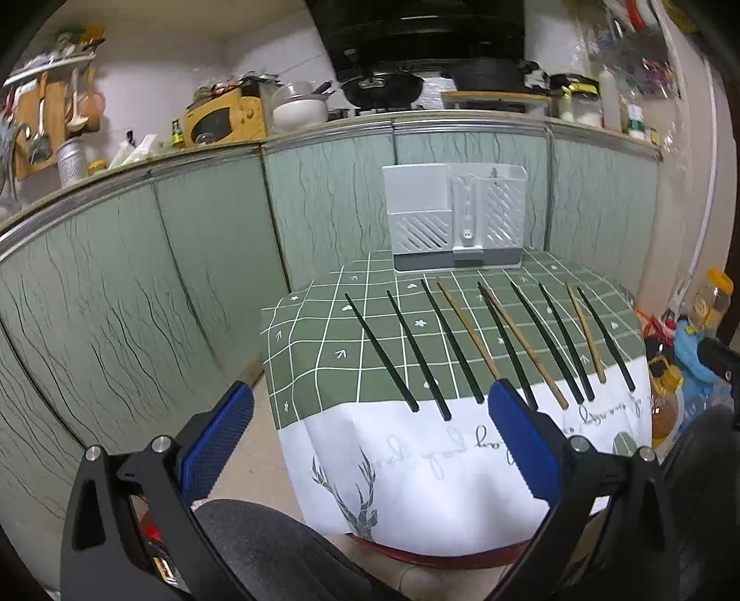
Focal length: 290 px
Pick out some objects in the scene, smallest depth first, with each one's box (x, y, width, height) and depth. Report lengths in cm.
1. black chopstick: [387, 290, 65, 131], 24.6 cm
2. white bowl: [272, 99, 56, 34], 72.9 cm
3. black cooking pot: [342, 71, 82, 39], 80.2 cm

